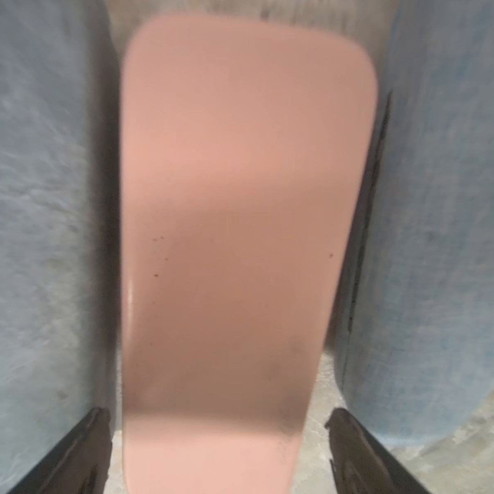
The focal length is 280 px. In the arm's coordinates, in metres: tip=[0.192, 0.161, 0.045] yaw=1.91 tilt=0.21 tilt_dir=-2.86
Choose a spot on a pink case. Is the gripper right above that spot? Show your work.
Pink case: pixel (244, 171)
Going straight down, the gripper lands at: (221, 414)
Offset right in the picture ≈ 0.005 m
Offset up in the picture ≈ 0.075 m
Picture right, in the arm's axes = (cos(yaw), sin(yaw)) = (cos(1.91), sin(1.91)) = (-0.333, 0.943)
Picture up, in the arm's axes = (-sin(yaw), cos(yaw)) = (-0.943, -0.333)
Move = offset right · picture right + offset up · picture up = 0.005 · (-0.333, 0.943) + 0.075 · (-0.943, -0.333) = (-0.072, -0.020) m
Target = tip + move = (0.192, 0.161) + (-0.072, -0.020) = (0.120, 0.141) m
Length of the move = √((-0.072)² + (-0.020)²) = 0.075 m
Lined up (within 0.02 m)? 0.075 ≥ 0.02, so no
